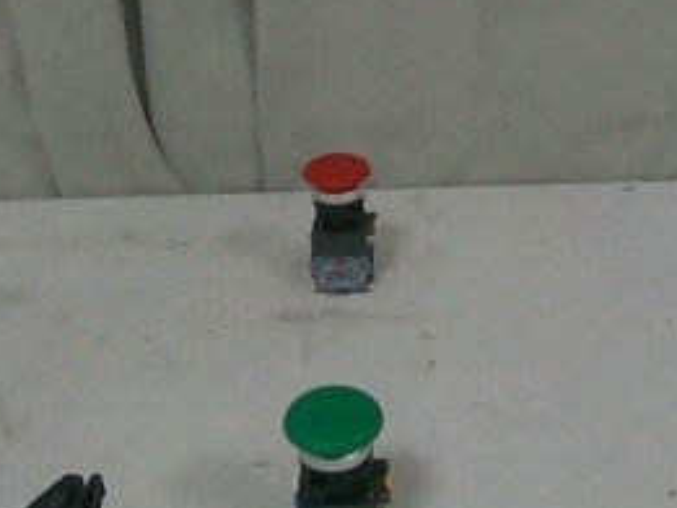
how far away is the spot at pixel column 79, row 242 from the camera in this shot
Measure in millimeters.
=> 674 mm
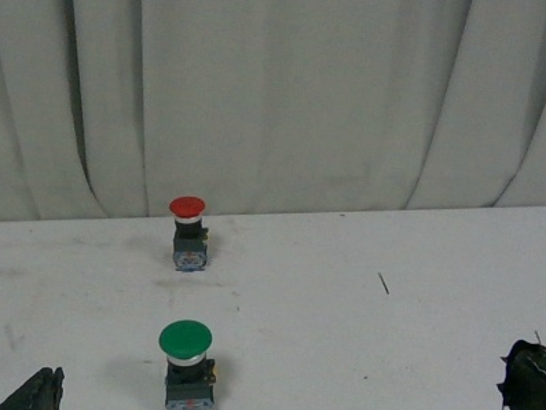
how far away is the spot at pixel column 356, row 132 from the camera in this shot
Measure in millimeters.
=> 655 mm
